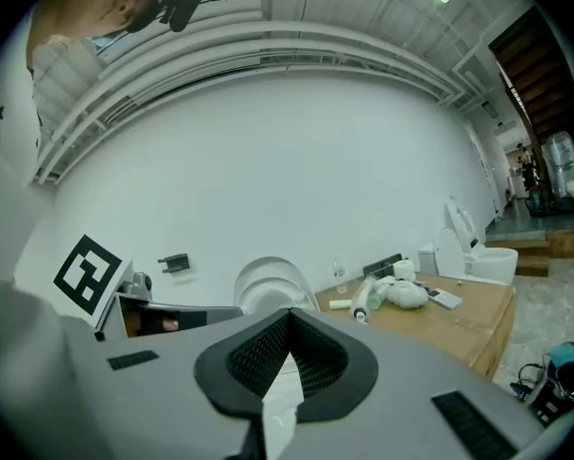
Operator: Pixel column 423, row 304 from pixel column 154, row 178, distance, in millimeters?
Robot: About 1685 millimetres.
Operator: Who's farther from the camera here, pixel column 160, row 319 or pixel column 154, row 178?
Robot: Pixel column 154, row 178, it's more distant.
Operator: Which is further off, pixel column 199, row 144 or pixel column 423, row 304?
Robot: Pixel column 199, row 144 is the more distant one.
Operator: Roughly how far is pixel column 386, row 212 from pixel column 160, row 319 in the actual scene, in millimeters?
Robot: That's roughly 1250 millimetres.
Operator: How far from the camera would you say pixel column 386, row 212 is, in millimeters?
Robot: Roughly 992 millimetres from the viewpoint.
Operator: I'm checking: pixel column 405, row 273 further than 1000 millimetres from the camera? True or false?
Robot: False
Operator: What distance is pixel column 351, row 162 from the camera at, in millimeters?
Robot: Pixel column 351, row 162 sits about 1012 millimetres away.
